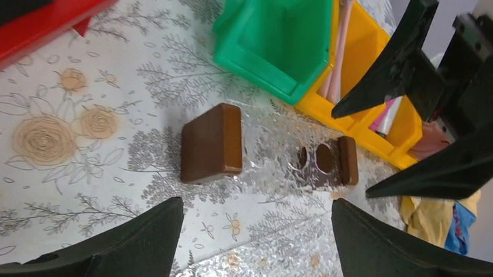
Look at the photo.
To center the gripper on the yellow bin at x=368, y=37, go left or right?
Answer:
right
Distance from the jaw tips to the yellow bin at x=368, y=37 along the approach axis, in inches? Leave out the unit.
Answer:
14.6
